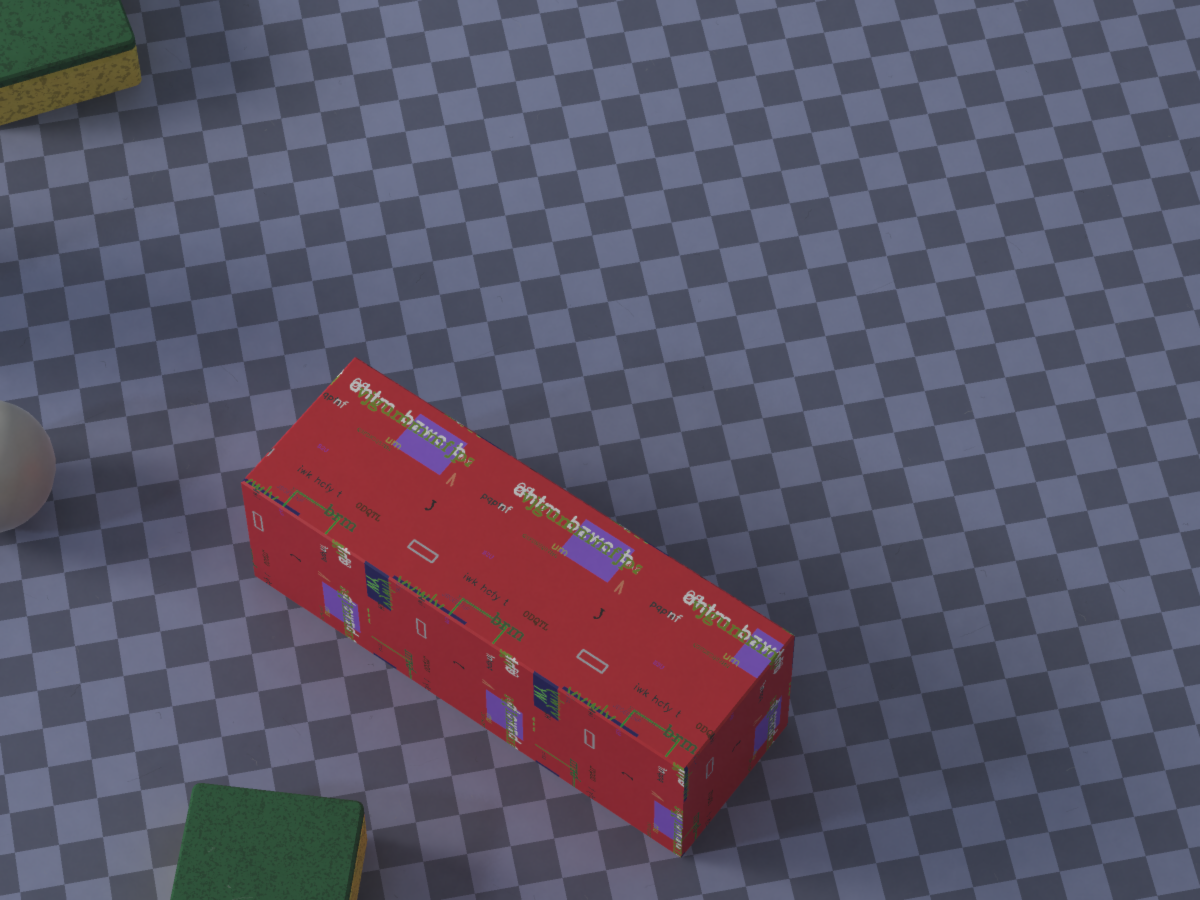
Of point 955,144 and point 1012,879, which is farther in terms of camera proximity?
point 955,144

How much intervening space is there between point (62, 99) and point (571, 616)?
335mm

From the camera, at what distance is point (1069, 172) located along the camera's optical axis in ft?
5.123

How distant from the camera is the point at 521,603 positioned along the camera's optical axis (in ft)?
4.546

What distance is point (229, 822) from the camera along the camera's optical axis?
4.549 ft

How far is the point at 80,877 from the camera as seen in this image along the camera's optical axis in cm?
140.6

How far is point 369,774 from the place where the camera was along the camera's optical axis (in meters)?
1.427

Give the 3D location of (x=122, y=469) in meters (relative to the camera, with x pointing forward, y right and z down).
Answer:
(1.492, -0.176, 0.007)

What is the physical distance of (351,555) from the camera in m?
1.397

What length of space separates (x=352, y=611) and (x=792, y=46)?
315 mm

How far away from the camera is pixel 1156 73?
1586mm

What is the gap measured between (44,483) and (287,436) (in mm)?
98

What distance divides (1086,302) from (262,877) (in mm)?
392

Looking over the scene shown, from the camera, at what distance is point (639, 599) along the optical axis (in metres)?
1.386

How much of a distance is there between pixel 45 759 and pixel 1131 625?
39.2cm

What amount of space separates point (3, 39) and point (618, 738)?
39.7cm

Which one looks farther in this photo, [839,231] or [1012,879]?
[839,231]

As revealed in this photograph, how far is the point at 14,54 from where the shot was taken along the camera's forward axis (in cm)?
155.4

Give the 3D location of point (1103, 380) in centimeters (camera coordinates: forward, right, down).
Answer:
(151.2, 18.8, -2.6)

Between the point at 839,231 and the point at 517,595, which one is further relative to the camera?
the point at 839,231

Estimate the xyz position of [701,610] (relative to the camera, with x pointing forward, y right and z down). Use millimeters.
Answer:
(1384, 35, 55)
